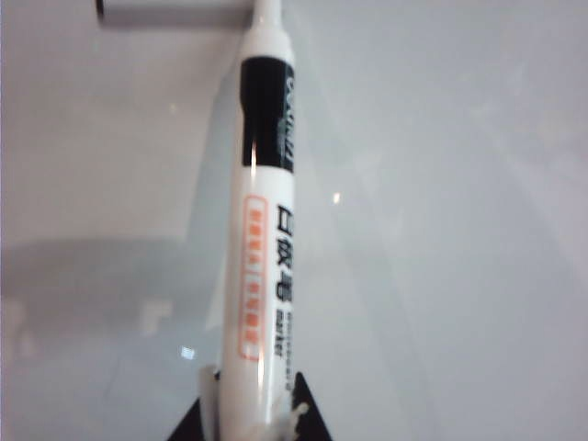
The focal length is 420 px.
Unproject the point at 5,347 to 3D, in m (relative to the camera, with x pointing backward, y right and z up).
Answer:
(-0.235, -0.166, -0.072)

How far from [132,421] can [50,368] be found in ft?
0.186

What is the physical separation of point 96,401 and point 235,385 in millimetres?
203

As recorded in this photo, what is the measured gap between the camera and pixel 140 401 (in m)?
0.241

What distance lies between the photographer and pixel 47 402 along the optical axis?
255mm

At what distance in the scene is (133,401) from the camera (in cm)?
24.1

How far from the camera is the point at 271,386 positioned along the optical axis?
0.089 m

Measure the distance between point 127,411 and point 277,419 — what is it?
20.4 centimetres

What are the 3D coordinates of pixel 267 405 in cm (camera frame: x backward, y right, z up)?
(-8.6, -0.6, -3.8)

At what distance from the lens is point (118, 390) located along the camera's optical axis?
9.42 inches

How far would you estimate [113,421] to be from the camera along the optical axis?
0.254 meters

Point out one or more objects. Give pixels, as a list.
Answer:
- marker pen (267, 231)

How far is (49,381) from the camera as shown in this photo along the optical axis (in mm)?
243

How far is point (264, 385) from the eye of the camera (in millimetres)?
89
